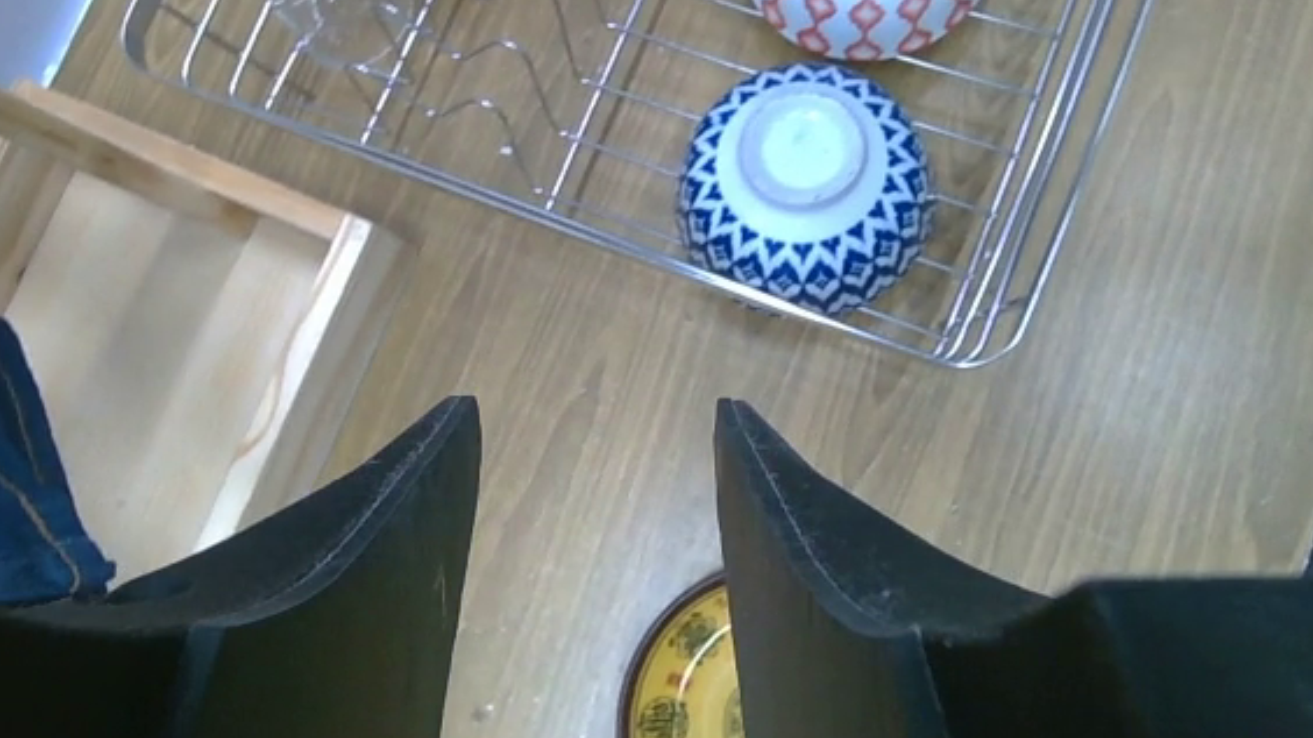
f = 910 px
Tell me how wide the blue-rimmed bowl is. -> 10.7 centimetres
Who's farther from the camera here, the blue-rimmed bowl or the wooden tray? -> the wooden tray
